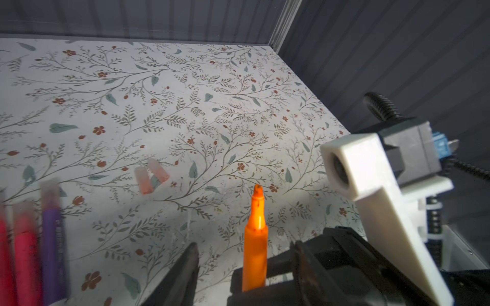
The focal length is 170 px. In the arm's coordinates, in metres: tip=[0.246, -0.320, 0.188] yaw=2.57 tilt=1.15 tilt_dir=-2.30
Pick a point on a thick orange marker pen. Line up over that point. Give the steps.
Thick orange marker pen: at (256, 228)
Spot straight below the gripper: (199, 278)
Offset right in the picture ~ 0.007 m
Offset up in the picture ~ 0.012 m
Picture right, in the arm's axes = (cos(yaw), sin(yaw)) = (cos(2.57), sin(2.57)) = (-0.841, 0.541)
Picture up, in the arm's axes = (-sin(yaw), cos(yaw)) = (-0.541, -0.841)
Move = offset right * picture right + offset up * picture up = 0.007 * (-0.841, 0.541) + 0.012 * (-0.541, -0.841) = (-0.012, -0.006) m
New position = tip + move = (0.246, -0.320) + (-0.012, -0.006) = (0.234, -0.326) m
Length of the move = sqrt((-0.012)**2 + (-0.006)**2) = 0.013 m
Lined up already (within 0.02 m)? 0.013 < 0.02, so yes
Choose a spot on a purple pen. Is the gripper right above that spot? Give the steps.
Purple pen: at (53, 234)
Spot straight below the gripper: (199, 278)
Offset right in the picture ~ -0.167 m
Offset up in the picture ~ 0.035 m
Picture right, in the arm's axes = (cos(yaw), sin(yaw)) = (cos(2.57), sin(2.57)) = (-0.841, 0.541)
Picture up, in the arm's axes = (-sin(yaw), cos(yaw)) = (-0.541, -0.841)
Move = offset right * picture right + offset up * picture up = -0.167 * (-0.841, 0.541) + 0.035 * (-0.541, -0.841) = (0.122, -0.120) m
New position = tip + move = (0.246, -0.320) + (0.122, -0.120) = (0.368, -0.440) m
Length of the move = sqrt(0.122**2 + (-0.120)**2) = 0.171 m
Lined up (within 0.02 m)? 0.171 >= 0.02, so no
